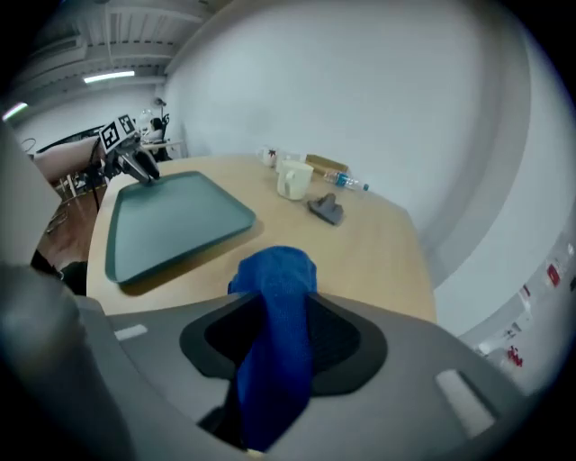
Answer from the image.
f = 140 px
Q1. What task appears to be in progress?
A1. Picking up or placing a cloth.

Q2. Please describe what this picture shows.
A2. A gripper holds a blue cloth over a light wooden table on which there are a grey-green tray, a white mug, a plastic bottle and a few other small items, with another gripper visible at the left.

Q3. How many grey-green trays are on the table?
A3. There is one grey-green tray on the table.

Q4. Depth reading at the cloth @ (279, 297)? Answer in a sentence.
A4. The camera is 9.4 centimeters from the cloth @ (279, 297).

